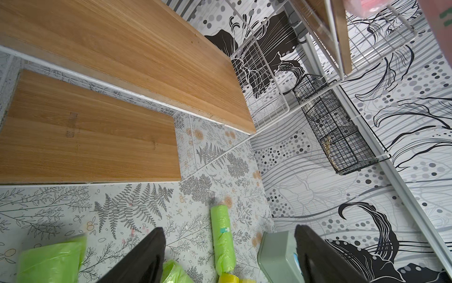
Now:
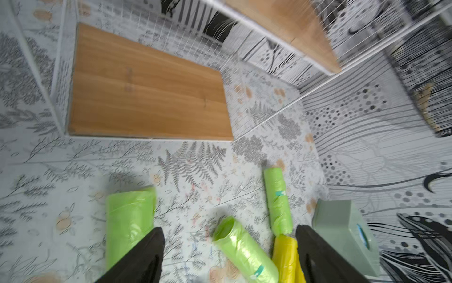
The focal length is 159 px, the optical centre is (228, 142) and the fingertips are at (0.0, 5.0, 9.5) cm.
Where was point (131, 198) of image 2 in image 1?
[52, 252]
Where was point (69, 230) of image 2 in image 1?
out of view
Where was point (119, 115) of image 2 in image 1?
[53, 161]
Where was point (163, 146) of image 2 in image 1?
[102, 190]
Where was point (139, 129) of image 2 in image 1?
[76, 174]
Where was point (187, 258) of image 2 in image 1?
out of view
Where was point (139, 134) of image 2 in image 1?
[76, 179]
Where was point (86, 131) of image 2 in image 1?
[8, 180]
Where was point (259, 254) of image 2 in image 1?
out of view
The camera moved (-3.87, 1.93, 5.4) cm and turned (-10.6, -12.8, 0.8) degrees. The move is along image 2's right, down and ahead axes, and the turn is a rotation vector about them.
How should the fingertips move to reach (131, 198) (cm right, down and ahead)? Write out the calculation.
In image 1: (52, 252)
Lens distortion: small
Corrected for the turn = (52, 252) rotated by (10.6, 12.8, -0.8) degrees = (128, 200)
Disparity in x = 128 - 131 = -3 px, too small to triangulate
Depth by eye ≈ 20.5 cm
Right of the camera ≈ -12.6 cm
Down from the camera ≈ 6.8 cm
From the fingertips = (right, down, depth) - fingertips = (-12.6, 6.8, 20.5) - (0.0, 5.0, 9.5) = (-12.6, 1.8, 11.0) cm
Between the fingers? no
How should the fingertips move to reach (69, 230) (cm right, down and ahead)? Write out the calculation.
In image 1: out of view, so can't triangulate
Depth by eye ≈ 19.8 cm
Right of the camera ≈ -19.8 cm
Down from the camera ≈ 10.3 cm
From the fingertips = (right, down, depth) - fingertips = (-19.8, 10.3, 19.8) - (0.0, 5.0, 9.5) = (-19.8, 5.3, 10.3) cm
Between the fingers? no
